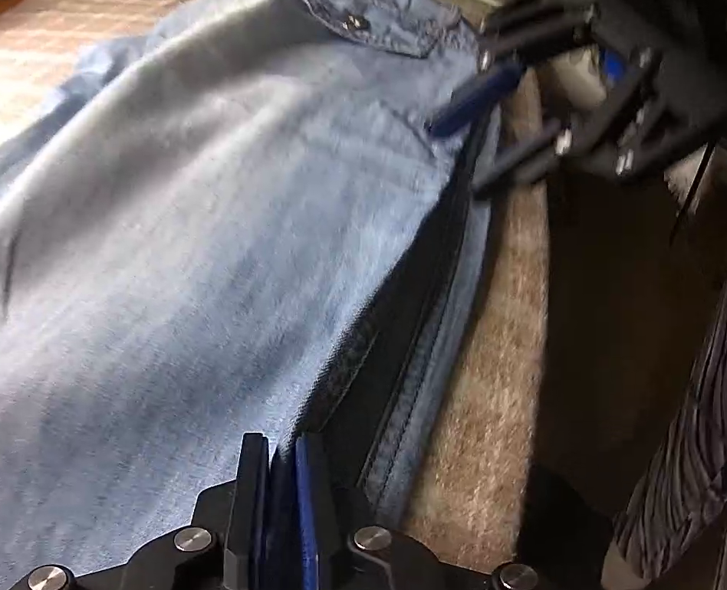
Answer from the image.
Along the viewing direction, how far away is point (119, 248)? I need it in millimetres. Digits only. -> 155
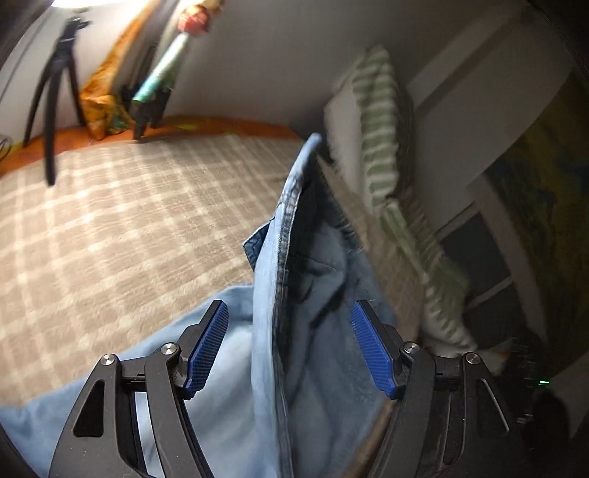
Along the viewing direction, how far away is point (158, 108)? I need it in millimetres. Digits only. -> 244
